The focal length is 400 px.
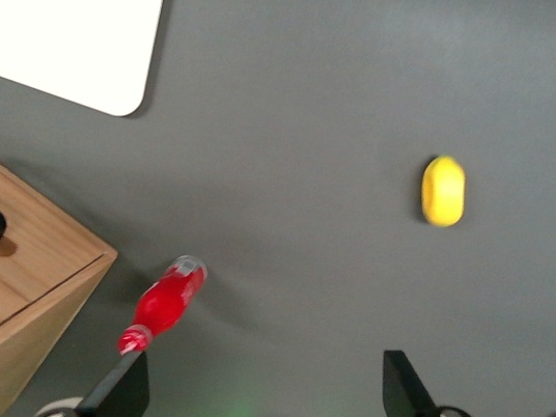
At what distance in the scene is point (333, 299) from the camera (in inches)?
22.38

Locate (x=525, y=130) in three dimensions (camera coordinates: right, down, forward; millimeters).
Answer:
(300, -95, 479)

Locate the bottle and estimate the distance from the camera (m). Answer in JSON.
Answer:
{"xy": [165, 304], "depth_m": 0.459}

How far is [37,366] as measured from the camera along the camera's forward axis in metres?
0.598

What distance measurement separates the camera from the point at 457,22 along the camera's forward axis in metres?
0.454

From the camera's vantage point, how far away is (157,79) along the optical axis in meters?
0.506

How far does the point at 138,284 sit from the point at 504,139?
53.5cm

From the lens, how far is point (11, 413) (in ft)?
2.273

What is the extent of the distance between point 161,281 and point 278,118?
250 millimetres

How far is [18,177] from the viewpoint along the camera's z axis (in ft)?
1.842

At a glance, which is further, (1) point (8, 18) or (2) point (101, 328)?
(2) point (101, 328)

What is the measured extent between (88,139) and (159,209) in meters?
0.129

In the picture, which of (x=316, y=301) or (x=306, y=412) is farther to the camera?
(x=306, y=412)

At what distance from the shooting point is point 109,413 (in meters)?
0.110

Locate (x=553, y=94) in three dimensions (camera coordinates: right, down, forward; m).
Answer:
(0.325, -0.134, 0.465)

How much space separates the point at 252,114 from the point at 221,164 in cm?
7.7

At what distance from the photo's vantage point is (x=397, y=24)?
1.513 feet
